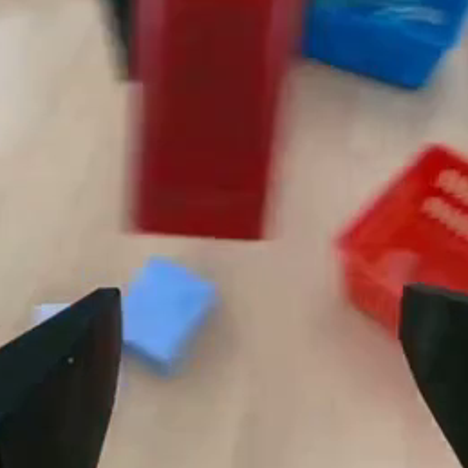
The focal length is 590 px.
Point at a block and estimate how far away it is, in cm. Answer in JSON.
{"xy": [210, 64], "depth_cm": 9.6}
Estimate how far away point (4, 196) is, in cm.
41.8
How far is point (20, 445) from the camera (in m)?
0.064
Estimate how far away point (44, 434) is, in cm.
7.0
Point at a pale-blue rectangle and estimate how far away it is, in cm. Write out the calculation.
Position in the image: (170, 311)
Opposite edges: (134, 353), (188, 269)
Size in the image = sqrt((188 - 134)^2 + (353 - 269)^2) = 100 px
Real size: about 5.8 cm
Depth = focal length * real size / size in the image = 590 * 5.8 / 100 = 34.2 cm
